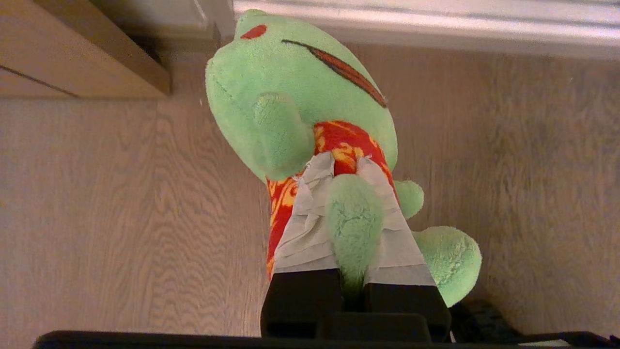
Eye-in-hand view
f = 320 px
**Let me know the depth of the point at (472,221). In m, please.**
0.626 m

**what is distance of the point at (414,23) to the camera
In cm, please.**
54.6 cm

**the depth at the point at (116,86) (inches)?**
18.7 in

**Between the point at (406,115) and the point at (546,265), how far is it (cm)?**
42.6 cm

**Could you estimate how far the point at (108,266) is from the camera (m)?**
0.560 m

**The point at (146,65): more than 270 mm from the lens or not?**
yes

